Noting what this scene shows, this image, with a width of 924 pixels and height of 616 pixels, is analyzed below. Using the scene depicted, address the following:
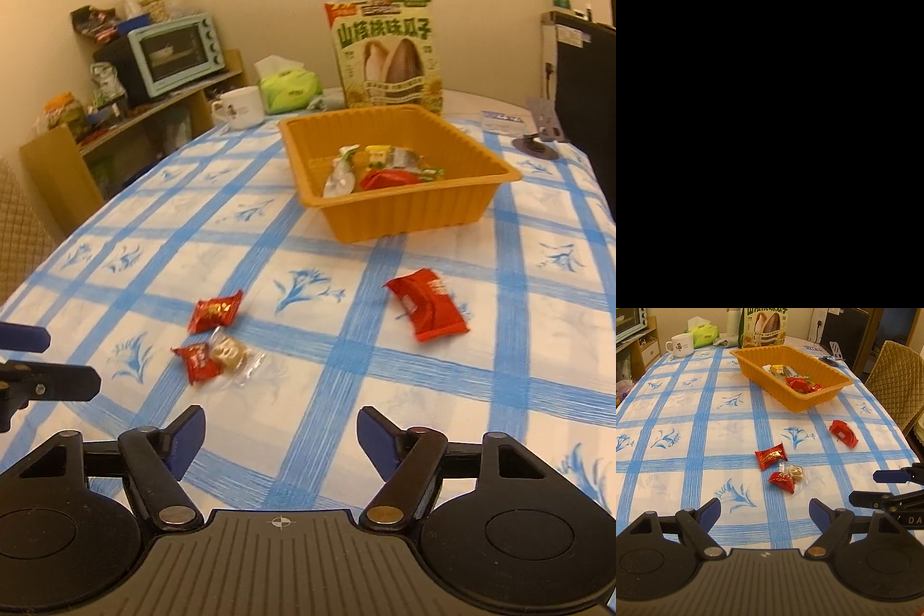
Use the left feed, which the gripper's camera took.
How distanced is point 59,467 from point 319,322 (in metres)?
0.223

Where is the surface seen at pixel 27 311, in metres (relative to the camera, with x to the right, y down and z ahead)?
(-0.375, -0.002, 0.367)

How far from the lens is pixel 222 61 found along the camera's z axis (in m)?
1.258

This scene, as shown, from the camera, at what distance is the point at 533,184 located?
15.13 inches

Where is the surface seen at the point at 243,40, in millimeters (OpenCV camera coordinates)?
(-254, -1175, 1199)

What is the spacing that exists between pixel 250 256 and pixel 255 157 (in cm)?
27.7

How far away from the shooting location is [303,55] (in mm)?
1185

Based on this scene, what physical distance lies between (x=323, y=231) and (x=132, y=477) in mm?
322

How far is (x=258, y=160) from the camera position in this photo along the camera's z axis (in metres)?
0.530

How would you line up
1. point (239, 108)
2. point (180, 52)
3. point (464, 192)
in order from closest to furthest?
point (464, 192), point (239, 108), point (180, 52)

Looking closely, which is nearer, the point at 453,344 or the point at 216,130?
the point at 453,344

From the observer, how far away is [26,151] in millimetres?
851

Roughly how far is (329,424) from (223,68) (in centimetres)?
162.3

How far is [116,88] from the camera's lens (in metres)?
1.003

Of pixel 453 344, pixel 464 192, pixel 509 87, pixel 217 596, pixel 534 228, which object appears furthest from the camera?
pixel 509 87

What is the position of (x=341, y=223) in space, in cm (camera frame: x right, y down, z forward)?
(3.0, -7.6, 31.2)

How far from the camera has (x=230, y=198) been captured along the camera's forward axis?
0.451 metres

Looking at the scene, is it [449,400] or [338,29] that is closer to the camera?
[449,400]

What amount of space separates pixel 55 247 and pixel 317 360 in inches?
43.60

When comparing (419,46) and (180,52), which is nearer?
(419,46)

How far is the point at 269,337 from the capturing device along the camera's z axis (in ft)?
0.896

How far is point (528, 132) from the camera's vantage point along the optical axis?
49.1 centimetres

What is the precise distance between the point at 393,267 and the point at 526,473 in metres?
0.251
